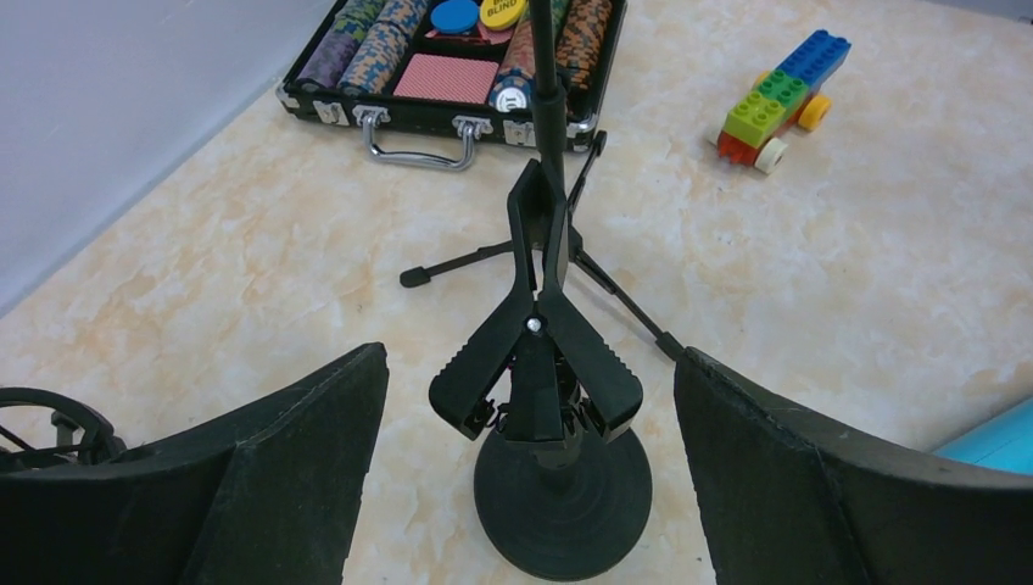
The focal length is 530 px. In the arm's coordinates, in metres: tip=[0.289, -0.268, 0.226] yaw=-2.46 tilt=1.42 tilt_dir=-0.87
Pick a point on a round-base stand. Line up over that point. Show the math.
Round-base stand: pixel (564, 517)
Spot straight below the gripper: (524, 361)
Gap right in the image ≈ -0.002 m
Gap up in the image ≈ -0.012 m
Image right, in the arm's axes = (cos(yaw), sin(yaw)) = (cos(-2.46), sin(-2.46)) = (-0.777, -0.630)
Image up, in the arm's axes = (-sin(yaw), cos(yaw)) = (0.630, -0.777)
Move = gap right × image right + gap up × image up = -0.002 × (-0.777, -0.630) + (-0.012) × (0.630, -0.777) = (-0.006, 0.011) m
Target = tip + move = (0.289, -0.268) + (-0.006, 0.011) = (0.283, -0.257) m
Distance to move = √((-0.006)² + 0.011²) = 0.013 m
Already lined up (within 0.02 m)? 0.013 < 0.02, so yes
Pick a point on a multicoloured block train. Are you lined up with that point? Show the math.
Multicoloured block train: pixel (783, 102)
Spot straight below the gripper: (524, 361)
Gap right in the image ≈ 0.180 m
Gap up in the image ≈ 0.276 m
Image right, in the arm's axes = (cos(yaw), sin(yaw)) = (cos(-2.46), sin(-2.46)) = (-0.777, -0.630)
Image up, in the arm's axes = (-sin(yaw), cos(yaw)) = (0.630, -0.777)
Move = gap right × image right + gap up × image up = 0.180 × (-0.777, -0.630) + 0.276 × (0.630, -0.777) = (0.034, -0.328) m
Target = tip + move = (0.289, -0.268) + (0.034, -0.328) = (0.323, -0.596) m
Distance to move = √(0.034² + (-0.328)²) = 0.330 m
Lined up (within 0.02 m)? 0.330 ≥ 0.02, so no
